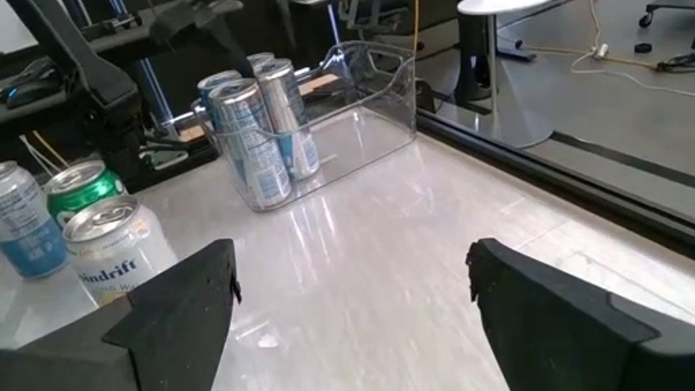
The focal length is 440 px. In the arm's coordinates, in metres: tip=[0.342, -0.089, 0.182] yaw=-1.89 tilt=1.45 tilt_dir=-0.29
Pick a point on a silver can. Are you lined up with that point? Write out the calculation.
Silver can: at (120, 252)
Going straight down, the gripper lands: below the image
Error right in the image ≈ -0.165 m
Error up in the image ≈ 0.148 m
Image right, in the arm's axes = (cos(yaw), sin(yaw)) = (cos(-1.89), sin(-1.89)) = (-0.314, -0.949)
Image up, in the arm's axes = (-sin(yaw), cos(yaw)) = (0.949, -0.314)
Move = error right × image right + error up × image up = -0.165 × (-0.314, -0.949) + 0.148 × (0.949, -0.314) = (0.192, 0.110) m
Goal = tip + move = (0.342, -0.089) + (0.192, 0.110) = (0.534, 0.021) m
Distance to move = √(0.192² + 0.110²) = 0.221 m
Lined up (within 0.02 m)? 0.221 ≥ 0.02, so no
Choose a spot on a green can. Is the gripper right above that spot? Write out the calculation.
Green can: at (86, 182)
Going straight down, the gripper lands: below the image
Error right in the image ≈ -0.228 m
Error up in the image ≈ 0.243 m
Image right, in the arm's axes = (cos(yaw), sin(yaw)) = (cos(-1.89), sin(-1.89)) = (-0.314, -0.949)
Image up, in the arm's axes = (-sin(yaw), cos(yaw)) = (0.949, -0.314)
Move = error right × image right + error up × image up = -0.228 × (-0.314, -0.949) + 0.243 × (0.949, -0.314) = (0.302, 0.140) m
Goal = tip + move = (0.342, -0.089) + (0.302, 0.140) = (0.644, 0.051) m
Distance to move = √(0.302² + 0.140²) = 0.333 m
Lined up (within 0.02 m)? 0.333 ≥ 0.02, so no
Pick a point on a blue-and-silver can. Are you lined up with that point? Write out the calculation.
Blue-and-silver can: at (251, 147)
Going straight down, the gripper lands: below the image
Error right in the image ≈ -0.104 m
Error up in the image ≈ 0.333 m
Image right, in the arm's axes = (cos(yaw), sin(yaw)) = (cos(-1.89), sin(-1.89)) = (-0.314, -0.949)
Image up, in the arm's axes = (-sin(yaw), cos(yaw)) = (0.949, -0.314)
Move = error right × image right + error up × image up = -0.104 × (-0.314, -0.949) + 0.333 × (0.949, -0.314) = (0.349, -0.006) m
Goal = tip + move = (0.342, -0.089) + (0.349, -0.006) = (0.691, -0.095) m
Distance to move = √(0.349² + (-0.006)²) = 0.349 m
Lined up (within 0.02 m)? 0.349 ≥ 0.02, so no
